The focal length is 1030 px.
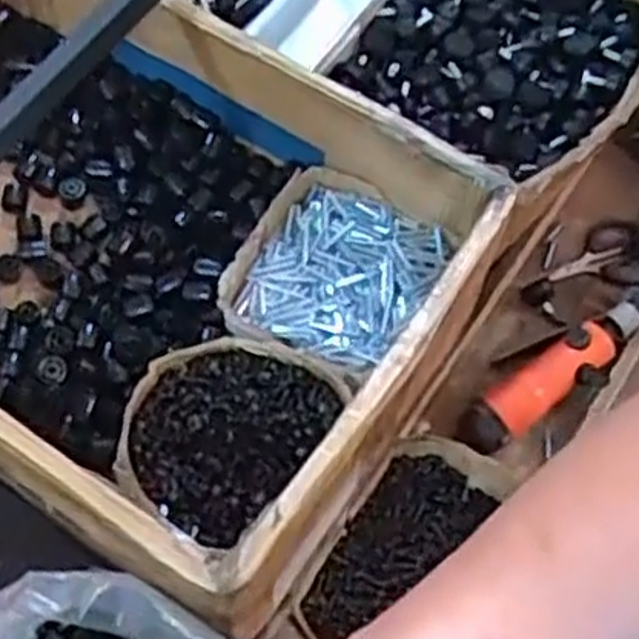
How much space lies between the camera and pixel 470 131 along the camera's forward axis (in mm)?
910

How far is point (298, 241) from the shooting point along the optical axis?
2.688ft

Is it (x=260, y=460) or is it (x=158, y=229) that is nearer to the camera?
(x=260, y=460)

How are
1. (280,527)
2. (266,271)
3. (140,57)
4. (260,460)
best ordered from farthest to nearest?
(140,57)
(266,271)
(260,460)
(280,527)

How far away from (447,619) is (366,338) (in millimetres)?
334

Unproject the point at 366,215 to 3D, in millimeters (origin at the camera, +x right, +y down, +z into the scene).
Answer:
(37, -83, 819)

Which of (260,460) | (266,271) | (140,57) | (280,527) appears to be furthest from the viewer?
(140,57)

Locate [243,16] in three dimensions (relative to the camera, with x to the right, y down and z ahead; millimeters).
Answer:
(-75, -298, 988)

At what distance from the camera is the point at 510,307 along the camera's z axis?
36.05 inches

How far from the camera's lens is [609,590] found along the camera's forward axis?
440 mm

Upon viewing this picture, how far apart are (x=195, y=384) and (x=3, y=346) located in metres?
0.177

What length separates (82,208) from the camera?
2.894ft

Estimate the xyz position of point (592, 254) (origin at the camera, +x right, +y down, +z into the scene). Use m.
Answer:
(0.250, -0.061, 0.945)

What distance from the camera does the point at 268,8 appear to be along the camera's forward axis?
0.954m

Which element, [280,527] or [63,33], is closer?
[280,527]

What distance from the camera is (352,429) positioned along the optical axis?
0.625 metres

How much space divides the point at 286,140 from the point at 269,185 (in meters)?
0.041

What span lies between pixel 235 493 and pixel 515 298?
1.112 ft

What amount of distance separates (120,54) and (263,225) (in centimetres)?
22.5

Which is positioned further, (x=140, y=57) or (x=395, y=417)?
(x=140, y=57)

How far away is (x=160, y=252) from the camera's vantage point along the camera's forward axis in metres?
0.850

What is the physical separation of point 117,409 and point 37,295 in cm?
14.6

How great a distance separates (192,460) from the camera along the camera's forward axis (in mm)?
724
